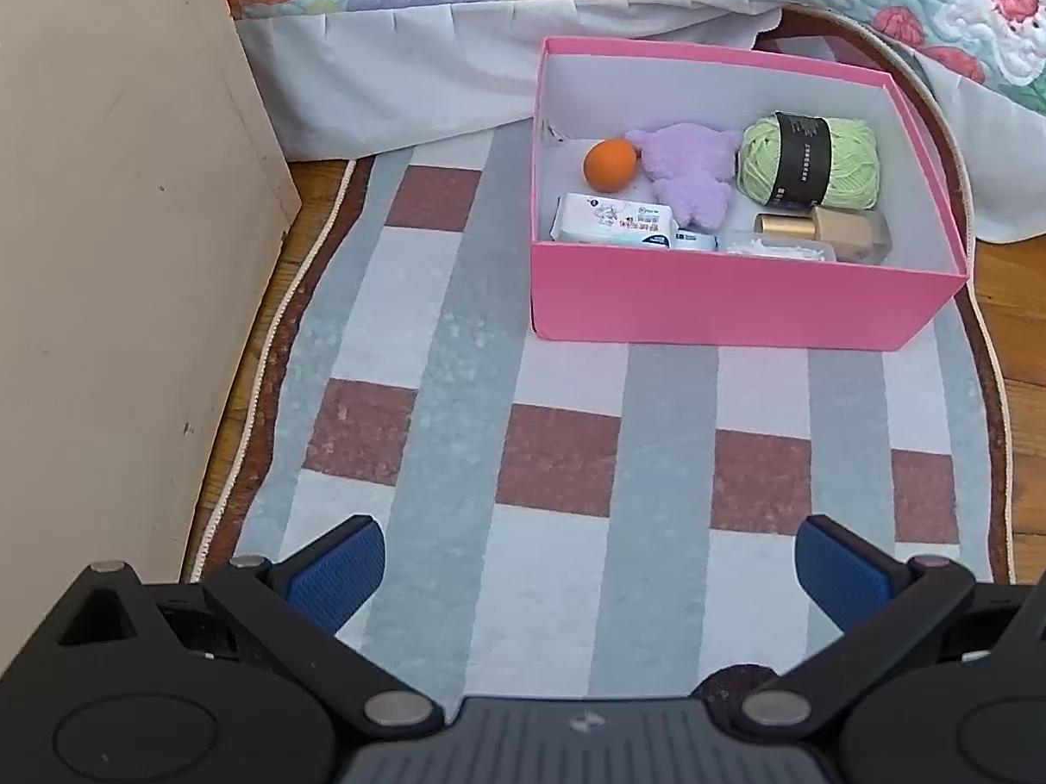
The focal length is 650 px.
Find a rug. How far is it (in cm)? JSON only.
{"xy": [588, 515], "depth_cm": 38.7}
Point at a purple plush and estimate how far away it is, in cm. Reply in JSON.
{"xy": [689, 161], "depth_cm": 47.6}
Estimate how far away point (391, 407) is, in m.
0.412
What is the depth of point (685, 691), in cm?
34.0
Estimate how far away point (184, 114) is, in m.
0.305
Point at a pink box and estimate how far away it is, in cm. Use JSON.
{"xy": [598, 87], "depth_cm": 47.4}
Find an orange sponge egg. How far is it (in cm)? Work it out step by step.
Location: (612, 161)
Edges: (583, 165), (636, 165)
Apparent size = 636 − 583 = 53 px
Real size ≈ 4.2 cm
Depth = focal length × real size ÷ apparent size = 650 × 4.2 ÷ 53 = 51.5 cm
